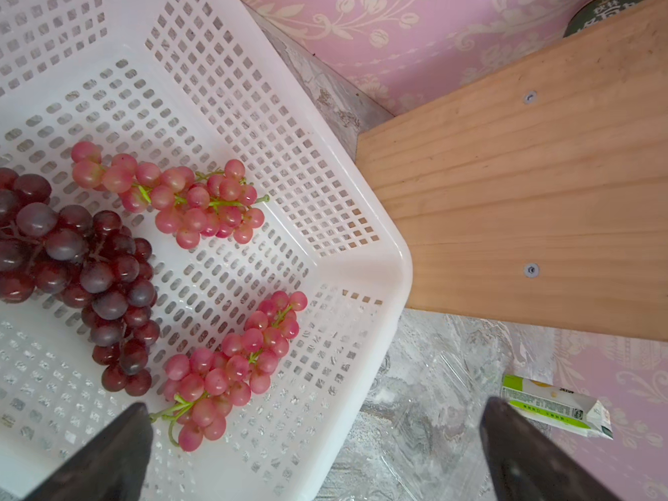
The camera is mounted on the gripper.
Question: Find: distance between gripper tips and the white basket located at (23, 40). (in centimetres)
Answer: 27.2 centimetres

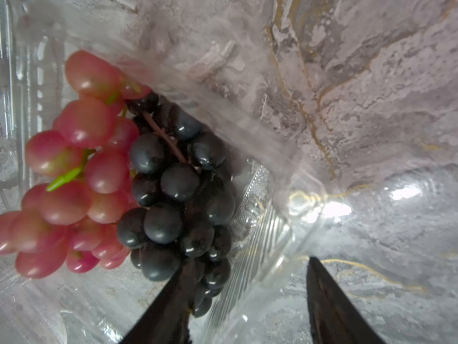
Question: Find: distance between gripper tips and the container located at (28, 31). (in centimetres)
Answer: 21.6 centimetres

